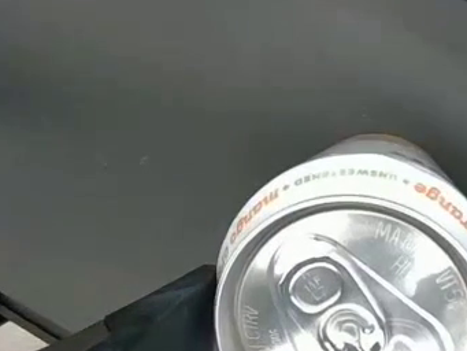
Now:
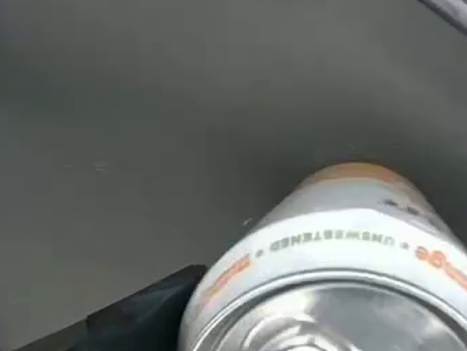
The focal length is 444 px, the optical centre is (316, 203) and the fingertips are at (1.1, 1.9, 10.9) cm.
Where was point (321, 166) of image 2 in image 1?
[339, 138]
